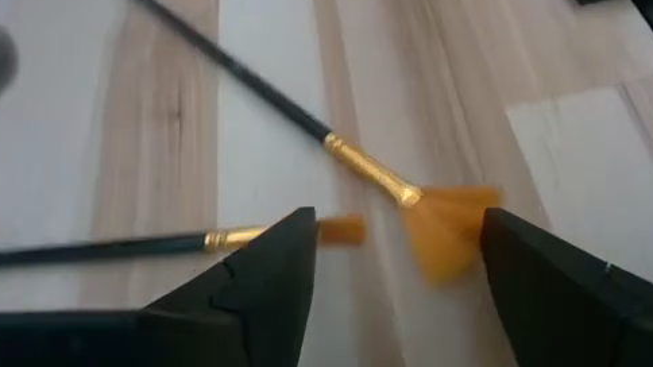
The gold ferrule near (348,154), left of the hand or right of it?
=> left
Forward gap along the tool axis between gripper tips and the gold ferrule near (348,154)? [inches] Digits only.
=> 0.8
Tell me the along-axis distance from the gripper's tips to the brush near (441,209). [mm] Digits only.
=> 7
